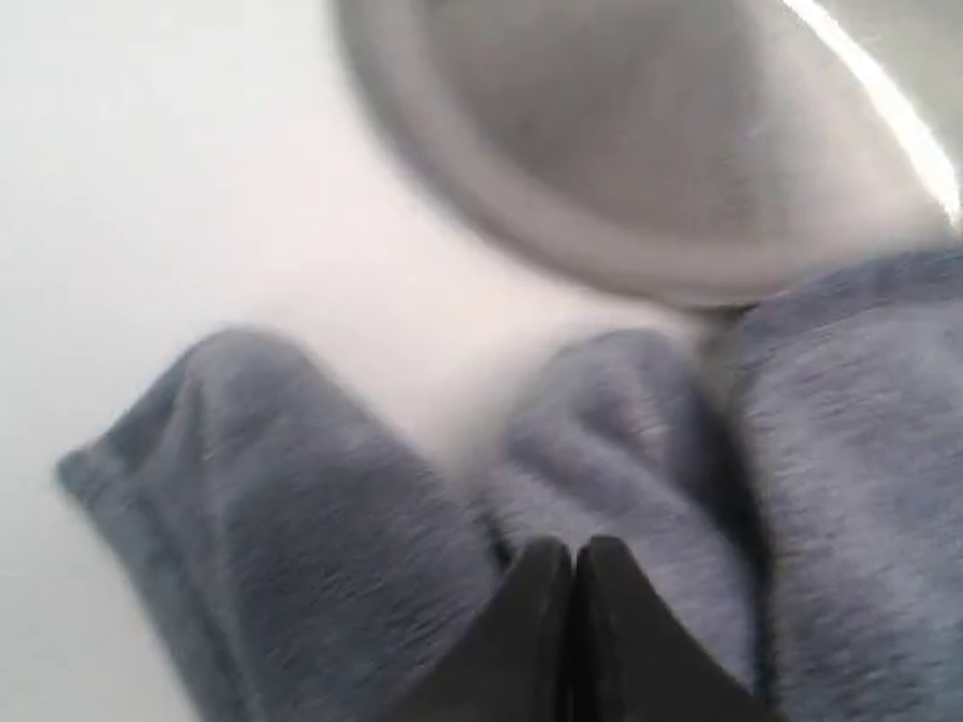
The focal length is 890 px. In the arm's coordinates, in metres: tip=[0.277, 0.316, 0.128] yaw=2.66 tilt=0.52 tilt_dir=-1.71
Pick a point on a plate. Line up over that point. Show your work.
Plate: at (708, 127)
Where the gripper would land: (645, 584)
Gap right in the picture ≈ 0.018 m
Gap up in the picture ≈ 0.137 m
Picture right, in the arm's axes = (cos(yaw), sin(yaw)) = (cos(2.66), sin(2.66)) = (-0.886, 0.463)
Picture up, in the arm's axes = (-sin(yaw), cos(yaw)) = (-0.463, -0.886)
Move = gap right * picture right + gap up * picture up = 0.018 * (-0.886, 0.463) + 0.137 * (-0.463, -0.886) = (-0.079, -0.113) m
New position = tip + move = (0.277, 0.316) + (-0.079, -0.113) = (0.198, 0.203) m
Distance to move = sqrt((-0.079)^2 + (-0.113)^2) = 0.138 m
Lined up before moving (within 0.02 m)? 0.138 >= 0.02, so no
